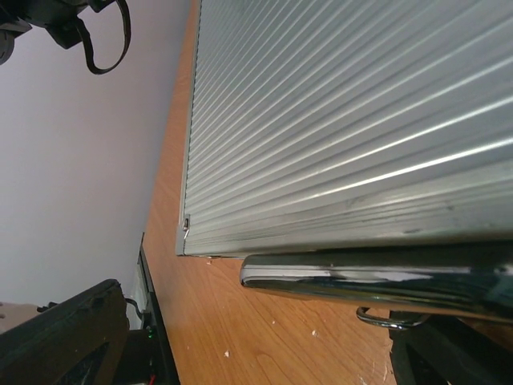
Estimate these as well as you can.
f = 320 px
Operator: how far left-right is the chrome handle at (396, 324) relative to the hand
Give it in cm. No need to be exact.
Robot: That's 4 cm to the right.
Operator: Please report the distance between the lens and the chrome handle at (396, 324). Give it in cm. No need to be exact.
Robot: It's 9 cm away.
